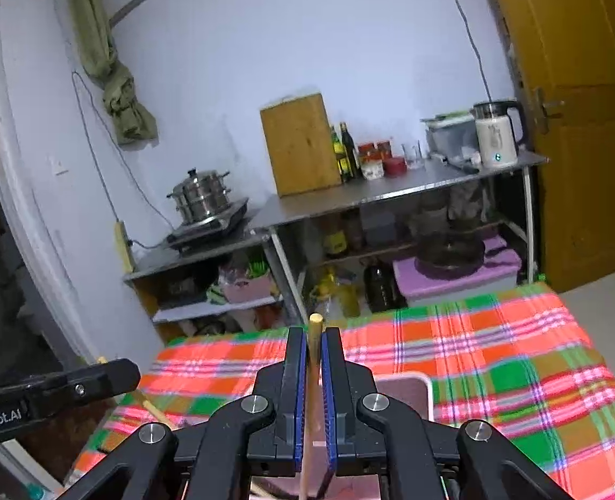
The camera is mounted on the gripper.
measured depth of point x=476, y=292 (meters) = 1.16
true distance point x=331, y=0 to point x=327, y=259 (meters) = 1.25
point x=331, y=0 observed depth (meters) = 1.22
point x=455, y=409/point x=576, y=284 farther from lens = point x=576, y=284
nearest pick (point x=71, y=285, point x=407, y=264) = point x=71, y=285
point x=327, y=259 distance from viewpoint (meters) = 1.55
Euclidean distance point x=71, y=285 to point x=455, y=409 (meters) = 1.32
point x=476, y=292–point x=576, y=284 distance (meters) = 0.66
